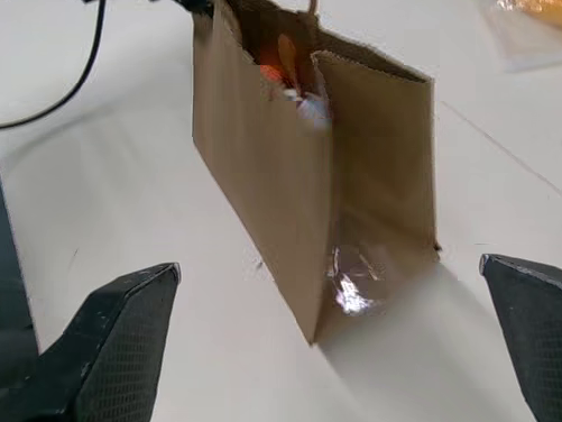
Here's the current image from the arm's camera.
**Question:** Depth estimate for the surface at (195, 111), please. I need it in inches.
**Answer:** 14.3

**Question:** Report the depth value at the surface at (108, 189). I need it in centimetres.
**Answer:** 38.4

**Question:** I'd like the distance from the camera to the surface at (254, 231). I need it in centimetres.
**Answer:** 31.8

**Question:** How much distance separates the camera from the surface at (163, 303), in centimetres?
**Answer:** 9.1

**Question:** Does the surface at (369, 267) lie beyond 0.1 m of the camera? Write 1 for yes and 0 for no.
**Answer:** 1

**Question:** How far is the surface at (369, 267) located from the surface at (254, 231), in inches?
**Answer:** 3.4

